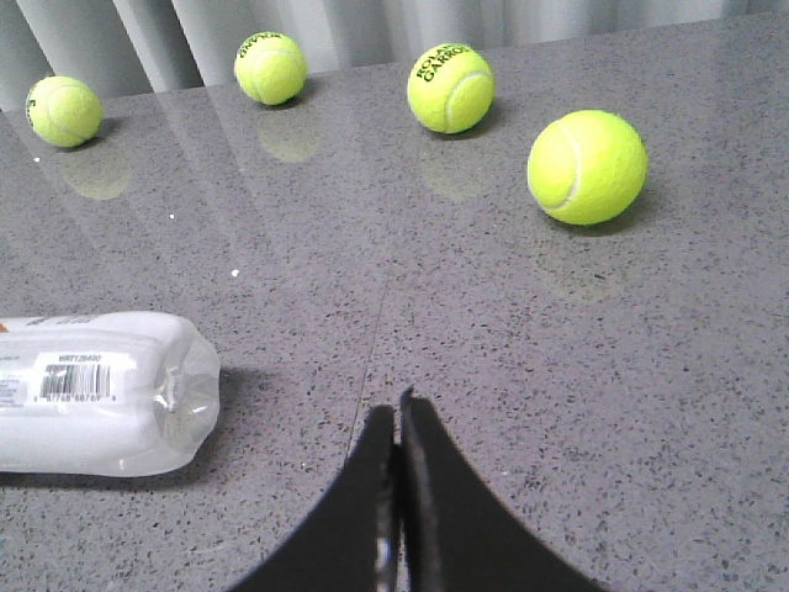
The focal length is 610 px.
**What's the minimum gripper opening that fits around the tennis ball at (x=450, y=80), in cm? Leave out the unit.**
6.5

